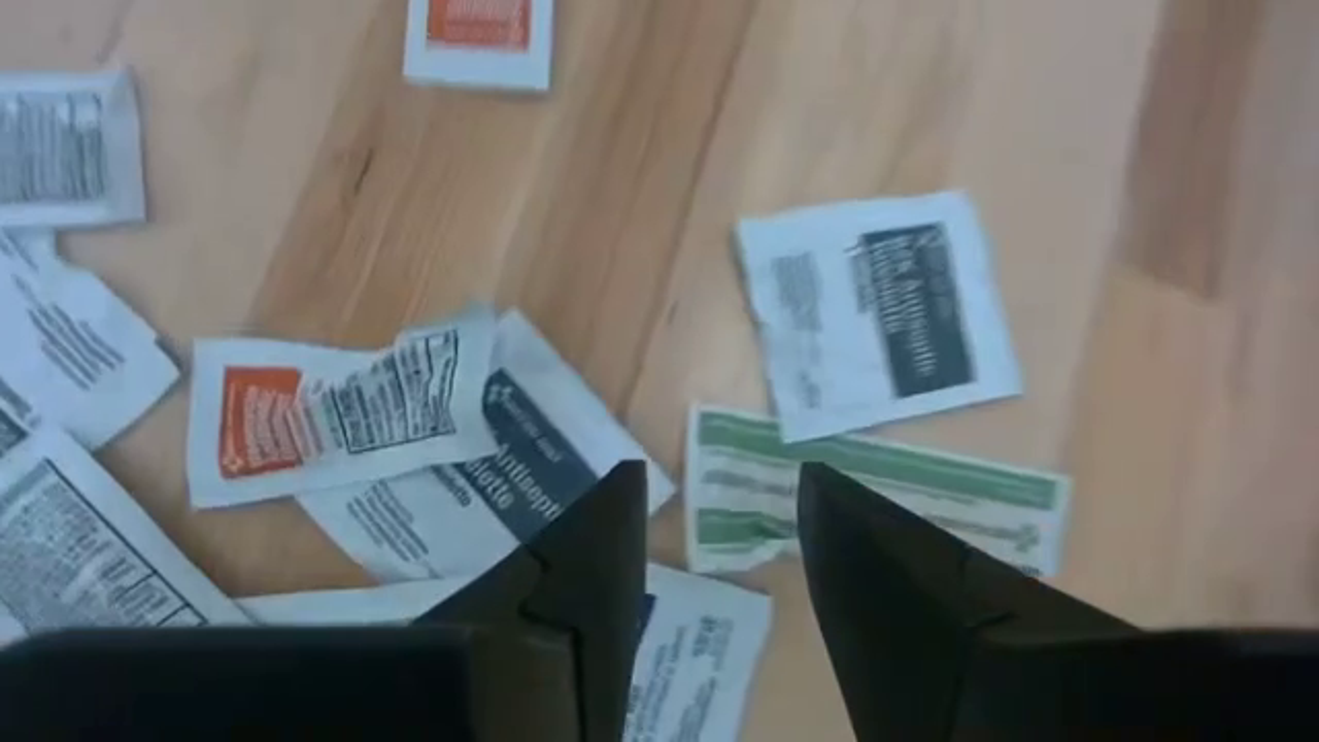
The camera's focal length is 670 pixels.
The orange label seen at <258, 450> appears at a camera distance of 13 cm.
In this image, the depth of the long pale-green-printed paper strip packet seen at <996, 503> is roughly 15 cm.
